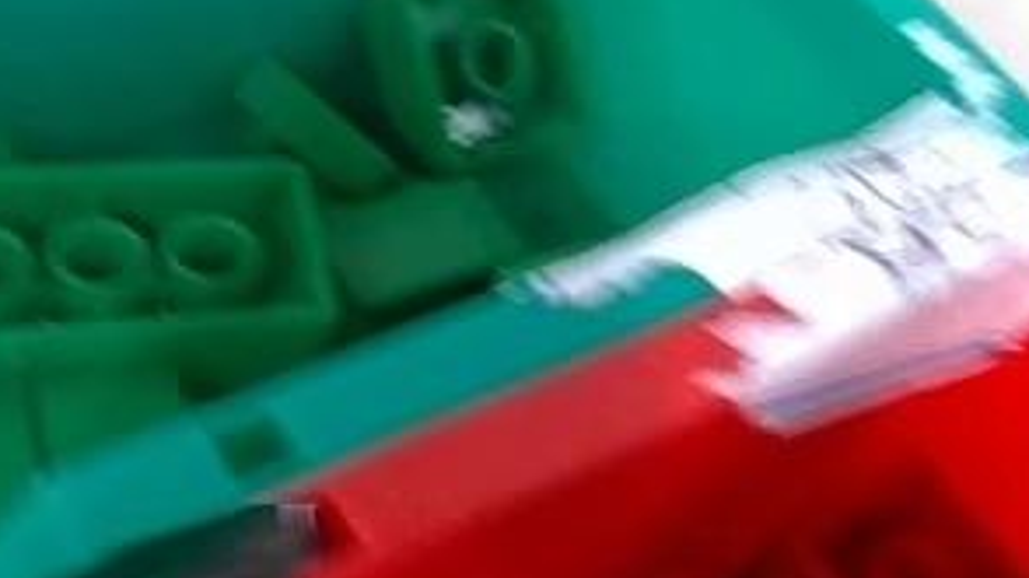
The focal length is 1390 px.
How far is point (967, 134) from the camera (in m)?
0.19
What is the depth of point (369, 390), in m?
0.14
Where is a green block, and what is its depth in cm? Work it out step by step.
Position in the image: (281, 103)
Edge pixels: (247, 77), (379, 192)
Size in the image = sqrt((379 - 247)**2 + (192 - 77)**2) = 175 px
Physical size ~ 2.9 cm
Depth = focal length * physical size / size in the image = 1390 * 2.9 / 175 = 23.0 cm
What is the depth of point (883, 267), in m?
0.17
